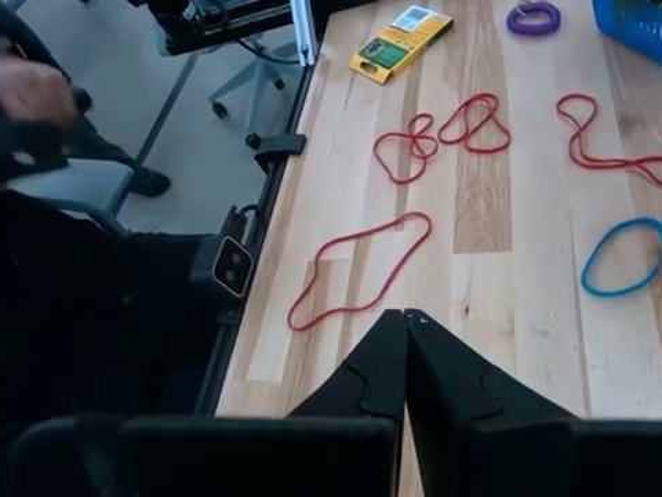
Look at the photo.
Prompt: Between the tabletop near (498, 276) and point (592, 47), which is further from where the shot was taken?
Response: point (592, 47)

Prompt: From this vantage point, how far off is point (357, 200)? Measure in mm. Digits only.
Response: 428

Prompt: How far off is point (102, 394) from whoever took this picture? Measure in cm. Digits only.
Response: 68.6

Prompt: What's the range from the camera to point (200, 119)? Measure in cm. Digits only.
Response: 225.9

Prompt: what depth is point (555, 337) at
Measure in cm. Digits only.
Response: 29.4

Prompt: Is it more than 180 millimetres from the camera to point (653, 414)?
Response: yes

